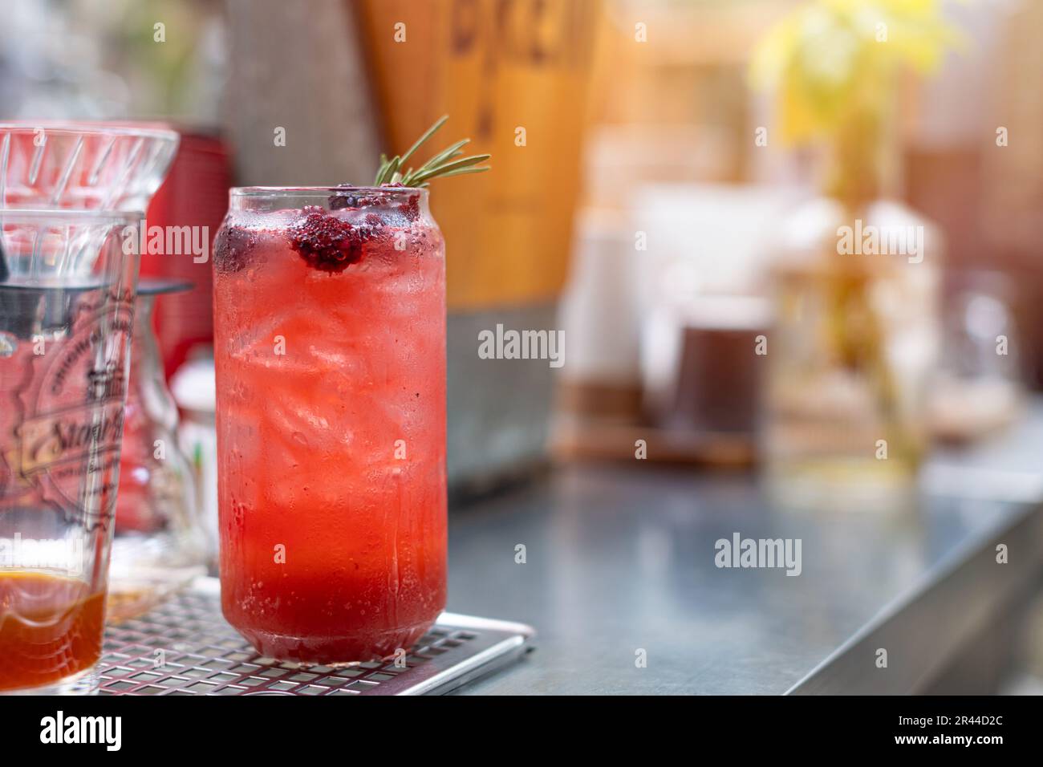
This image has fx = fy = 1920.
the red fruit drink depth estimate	534 millimetres
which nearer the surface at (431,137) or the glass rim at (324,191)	the glass rim at (324,191)
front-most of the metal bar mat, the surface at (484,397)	the metal bar mat
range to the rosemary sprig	569 millimetres
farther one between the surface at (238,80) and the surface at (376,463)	the surface at (238,80)
